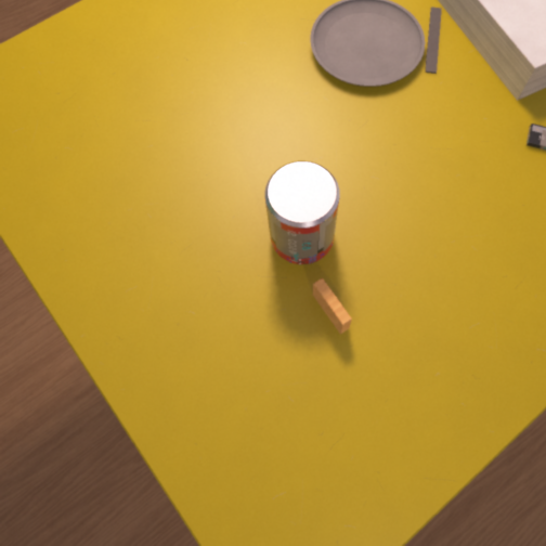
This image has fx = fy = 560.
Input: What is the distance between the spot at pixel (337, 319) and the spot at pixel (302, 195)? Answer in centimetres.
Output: 13.3
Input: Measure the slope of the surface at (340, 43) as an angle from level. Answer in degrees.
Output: 0
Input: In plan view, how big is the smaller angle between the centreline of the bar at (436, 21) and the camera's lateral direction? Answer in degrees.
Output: 80
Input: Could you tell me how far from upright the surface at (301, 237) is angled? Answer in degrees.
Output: 0
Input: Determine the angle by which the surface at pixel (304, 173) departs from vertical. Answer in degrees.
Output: 90
